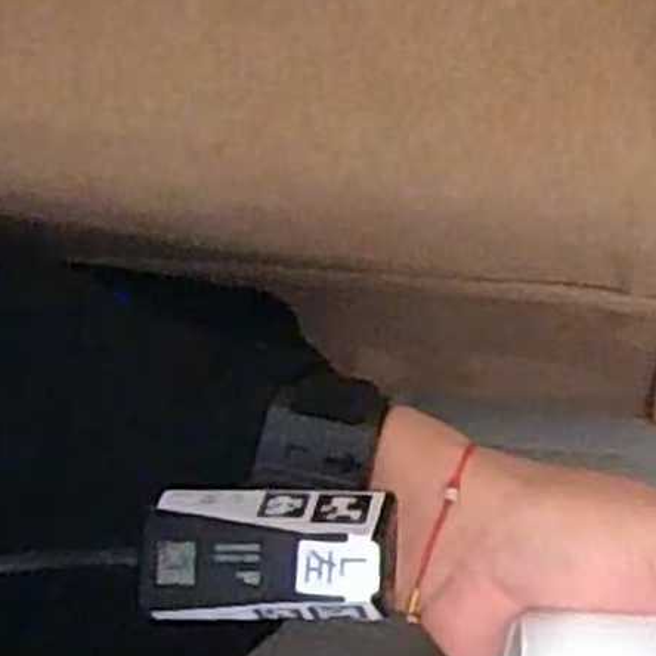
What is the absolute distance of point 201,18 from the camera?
1.194 ft

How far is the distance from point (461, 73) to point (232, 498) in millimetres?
151

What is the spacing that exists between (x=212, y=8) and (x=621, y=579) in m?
0.229

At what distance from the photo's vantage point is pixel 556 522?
31.8cm

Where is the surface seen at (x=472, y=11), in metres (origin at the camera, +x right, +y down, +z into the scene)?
(0.048, -0.106, 0.344)

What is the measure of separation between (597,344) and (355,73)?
0.202 meters

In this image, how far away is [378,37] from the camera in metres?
0.350

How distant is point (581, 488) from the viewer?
32.5 cm

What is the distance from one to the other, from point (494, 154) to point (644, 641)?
0.520 feet

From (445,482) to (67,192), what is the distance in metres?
0.171

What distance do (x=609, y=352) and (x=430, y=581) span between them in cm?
19.6

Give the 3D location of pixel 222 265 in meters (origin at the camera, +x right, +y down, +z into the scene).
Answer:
(-0.044, -0.028, 0.467)

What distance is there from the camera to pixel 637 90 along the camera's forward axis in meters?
0.334

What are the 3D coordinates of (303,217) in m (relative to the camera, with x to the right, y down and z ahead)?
(-0.008, -0.041, 0.393)

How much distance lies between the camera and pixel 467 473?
12.96 inches

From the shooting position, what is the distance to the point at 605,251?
0.389 metres

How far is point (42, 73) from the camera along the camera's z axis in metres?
0.377

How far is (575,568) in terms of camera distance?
0.317 meters
